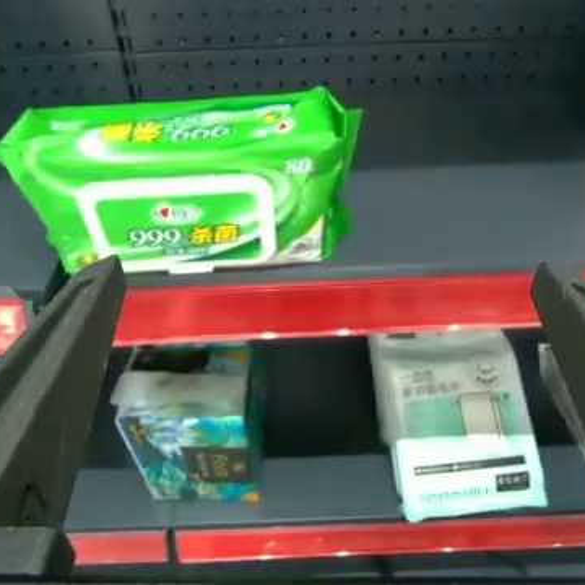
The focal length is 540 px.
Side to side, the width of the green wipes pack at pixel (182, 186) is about four inches.
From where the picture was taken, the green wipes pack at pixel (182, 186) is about twelve inches away.
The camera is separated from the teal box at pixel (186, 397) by twenty-one inches.
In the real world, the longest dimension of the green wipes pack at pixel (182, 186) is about seven inches.
